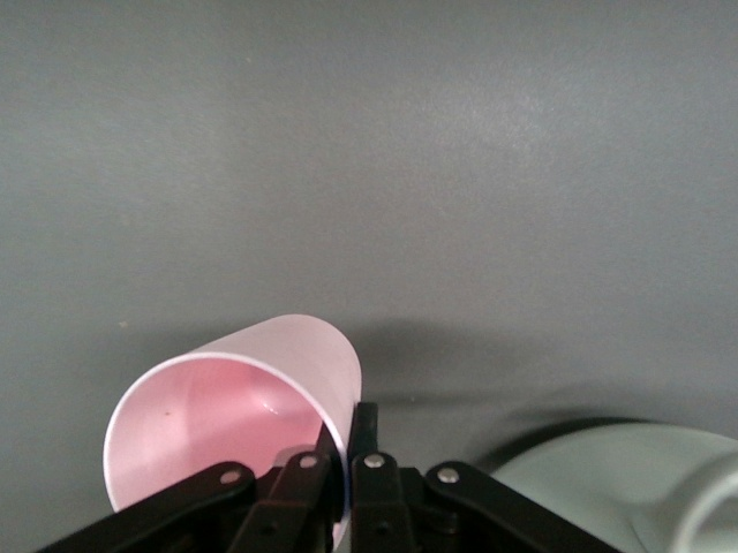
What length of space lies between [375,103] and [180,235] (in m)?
0.136

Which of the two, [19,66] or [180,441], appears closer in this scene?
[180,441]

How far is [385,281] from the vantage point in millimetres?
256

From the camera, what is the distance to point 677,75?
236mm

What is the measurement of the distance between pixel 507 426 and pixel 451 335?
6.4cm

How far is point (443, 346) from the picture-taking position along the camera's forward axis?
0.258 m

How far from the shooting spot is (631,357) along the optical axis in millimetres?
252

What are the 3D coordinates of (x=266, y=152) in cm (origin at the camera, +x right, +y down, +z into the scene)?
(-6.0, -7.1, 25.3)

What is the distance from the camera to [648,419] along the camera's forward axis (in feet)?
0.837

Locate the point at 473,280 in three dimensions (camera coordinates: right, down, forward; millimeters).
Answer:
(57, 1, 253)

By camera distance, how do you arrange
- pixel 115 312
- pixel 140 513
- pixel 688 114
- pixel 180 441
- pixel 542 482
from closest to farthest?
pixel 140 513 → pixel 180 441 → pixel 542 482 → pixel 688 114 → pixel 115 312

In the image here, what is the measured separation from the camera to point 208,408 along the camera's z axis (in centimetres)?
18.1

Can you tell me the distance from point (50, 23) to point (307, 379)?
26.6cm

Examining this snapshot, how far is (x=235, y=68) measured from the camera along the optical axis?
0.817 feet

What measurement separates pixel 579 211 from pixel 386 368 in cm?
14.0

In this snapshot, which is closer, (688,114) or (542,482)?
(542,482)

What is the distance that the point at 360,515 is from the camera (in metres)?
0.090

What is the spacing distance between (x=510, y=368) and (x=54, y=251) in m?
0.279

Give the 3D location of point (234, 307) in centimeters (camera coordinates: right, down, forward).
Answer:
(-8.1, 1.7, 26.3)

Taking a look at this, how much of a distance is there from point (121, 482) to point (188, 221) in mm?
156

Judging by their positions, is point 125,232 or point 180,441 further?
point 125,232

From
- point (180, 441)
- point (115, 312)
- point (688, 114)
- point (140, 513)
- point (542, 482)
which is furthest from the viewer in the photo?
point (115, 312)

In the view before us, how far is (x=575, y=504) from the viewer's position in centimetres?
18.6
